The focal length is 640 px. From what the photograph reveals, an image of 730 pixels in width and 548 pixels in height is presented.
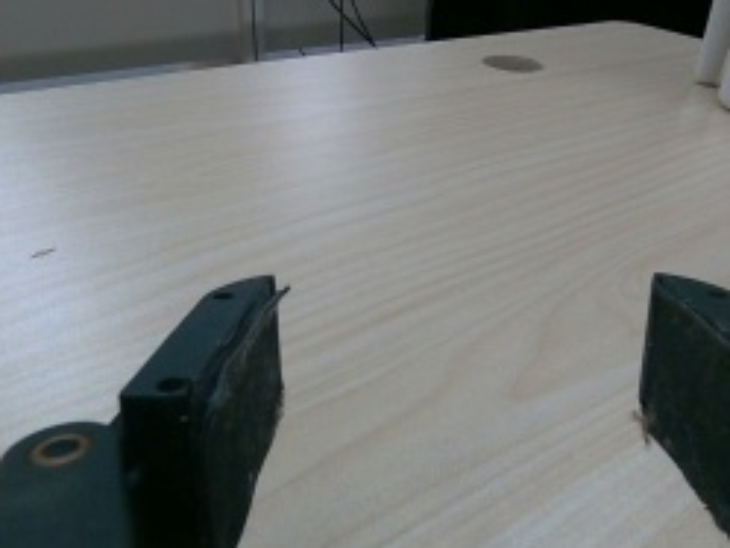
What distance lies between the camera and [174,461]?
0.230 ft

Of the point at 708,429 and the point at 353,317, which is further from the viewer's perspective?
the point at 353,317

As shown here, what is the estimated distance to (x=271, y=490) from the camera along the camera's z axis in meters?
0.156

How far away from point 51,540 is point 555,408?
0.150m

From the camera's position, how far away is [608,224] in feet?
0.898

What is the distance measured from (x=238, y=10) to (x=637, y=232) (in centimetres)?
150.7

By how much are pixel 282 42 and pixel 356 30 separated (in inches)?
7.75

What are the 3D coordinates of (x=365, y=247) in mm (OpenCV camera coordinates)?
(0, -10, 253)

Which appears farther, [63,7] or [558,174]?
[63,7]

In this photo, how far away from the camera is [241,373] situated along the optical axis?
8.4 cm

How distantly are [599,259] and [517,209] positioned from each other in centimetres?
4.8

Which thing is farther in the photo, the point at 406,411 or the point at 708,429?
the point at 406,411

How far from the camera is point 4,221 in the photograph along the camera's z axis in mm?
261

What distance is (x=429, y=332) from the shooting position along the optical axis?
0.209 m

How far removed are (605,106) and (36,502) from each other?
42.0 centimetres

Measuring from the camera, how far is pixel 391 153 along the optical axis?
1.094 feet

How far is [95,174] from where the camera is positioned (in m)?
0.300

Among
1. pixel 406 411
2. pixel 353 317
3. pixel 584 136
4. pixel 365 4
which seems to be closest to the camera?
pixel 406 411

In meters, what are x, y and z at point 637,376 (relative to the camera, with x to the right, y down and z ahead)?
(0.084, 0.032, 0.189)

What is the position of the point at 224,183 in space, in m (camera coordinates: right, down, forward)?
(-0.064, -0.042, 0.298)

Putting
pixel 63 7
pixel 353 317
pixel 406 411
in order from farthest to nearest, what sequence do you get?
1. pixel 63 7
2. pixel 353 317
3. pixel 406 411

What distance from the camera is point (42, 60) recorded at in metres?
1.422

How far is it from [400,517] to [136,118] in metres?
0.290
